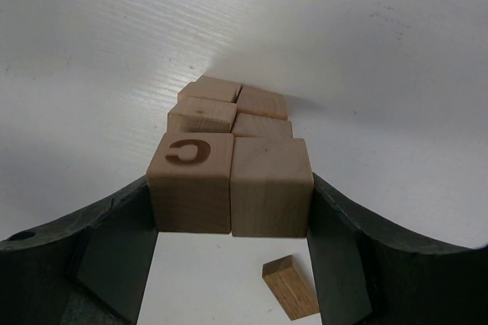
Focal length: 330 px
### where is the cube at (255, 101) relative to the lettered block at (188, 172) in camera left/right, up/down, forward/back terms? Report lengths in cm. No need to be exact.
3 centimeters to the right; 3 centimeters up; 7 centimeters forward

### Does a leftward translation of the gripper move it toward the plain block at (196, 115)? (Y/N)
Y

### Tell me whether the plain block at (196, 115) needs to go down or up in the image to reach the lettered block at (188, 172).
down

